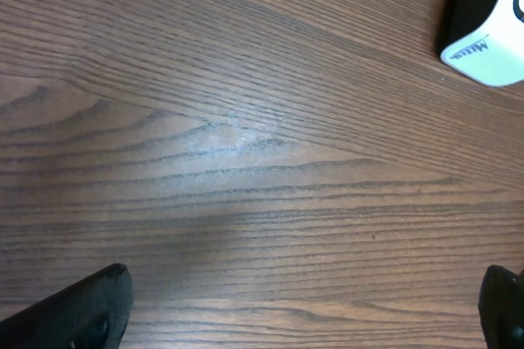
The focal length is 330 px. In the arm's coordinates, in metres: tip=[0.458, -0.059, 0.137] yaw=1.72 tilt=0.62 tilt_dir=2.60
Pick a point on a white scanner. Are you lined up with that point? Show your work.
White scanner: at (516, 18)
Spot straight below the gripper: (212, 215)
Error right in the image ≈ 0.218 m
Error up in the image ≈ 0.153 m
Image right, in the arm's axes = (cos(yaw), sin(yaw)) = (cos(1.72), sin(1.72)) = (-0.149, 0.989)
Image up, in the arm's axes = (-sin(yaw), cos(yaw)) = (-0.989, -0.149)
Move = error right × image right + error up × image up = 0.218 × (-0.149, 0.989) + 0.153 × (-0.989, -0.149) = (-0.184, 0.193) m
New position = tip + move = (0.458, -0.059) + (-0.184, 0.193) = (0.274, 0.134) m
Distance to move = √((-0.184)² + 0.193²) = 0.267 m
Lined up (within 0.02 m)? 0.267 ≥ 0.02, so no
